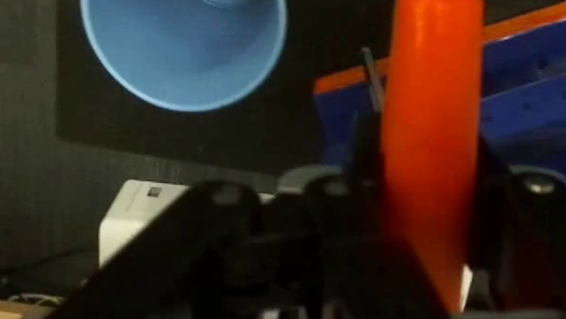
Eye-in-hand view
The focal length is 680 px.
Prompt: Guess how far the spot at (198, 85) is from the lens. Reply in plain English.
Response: The distance from the camera to the spot at (198, 85) comes out to 13.7 inches.

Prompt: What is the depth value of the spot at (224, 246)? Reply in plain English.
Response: The z-distance from the camera to the spot at (224, 246) is 4.3 inches.

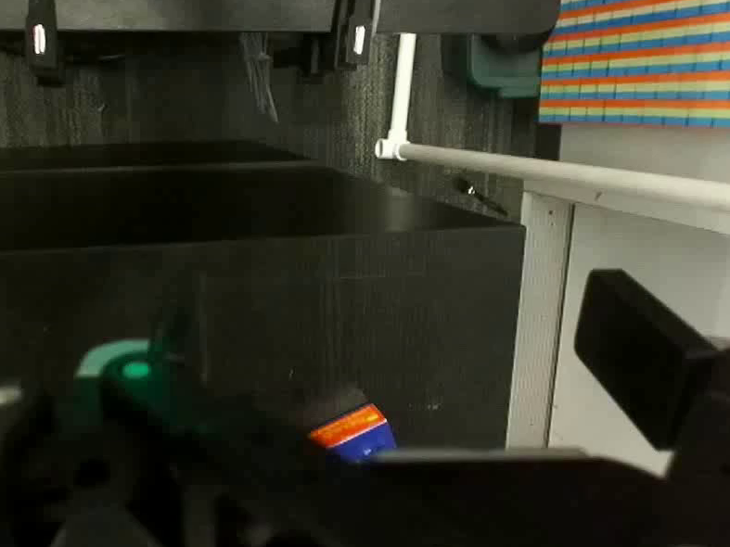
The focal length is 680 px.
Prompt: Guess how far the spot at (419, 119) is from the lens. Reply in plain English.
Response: The distance from the camera to the spot at (419, 119) comes out to 63.3 inches.

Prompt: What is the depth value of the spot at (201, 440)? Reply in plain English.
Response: The z-distance from the camera to the spot at (201, 440) is 3.5 inches.

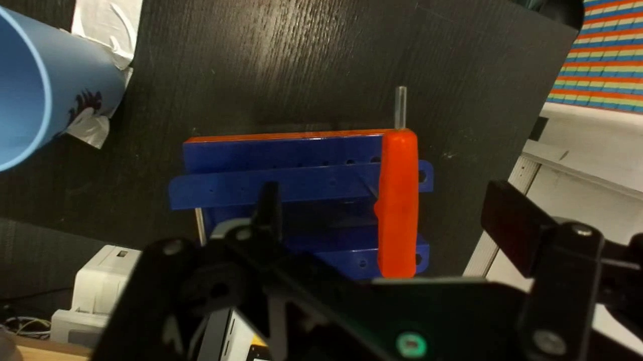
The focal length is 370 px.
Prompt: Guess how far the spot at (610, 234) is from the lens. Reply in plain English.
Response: The distance from the camera to the spot at (610, 234) comes out to 47.2 inches.

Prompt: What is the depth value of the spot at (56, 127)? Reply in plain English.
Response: The z-distance from the camera to the spot at (56, 127) is 8.1 inches.

